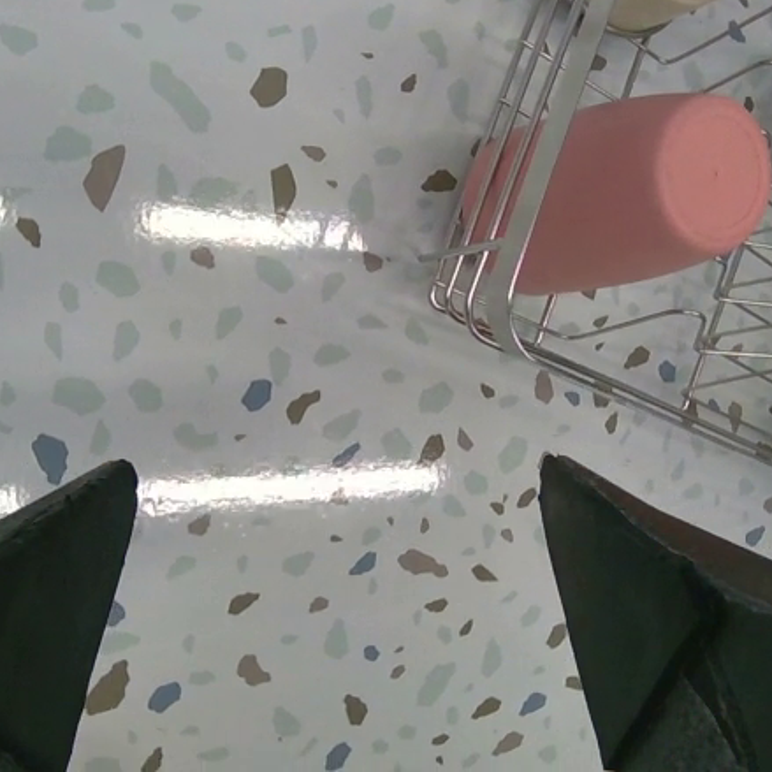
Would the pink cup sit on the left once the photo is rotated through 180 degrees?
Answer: Yes.
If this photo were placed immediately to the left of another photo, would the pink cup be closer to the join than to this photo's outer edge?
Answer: Yes.
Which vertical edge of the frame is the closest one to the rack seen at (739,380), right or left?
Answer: Right.
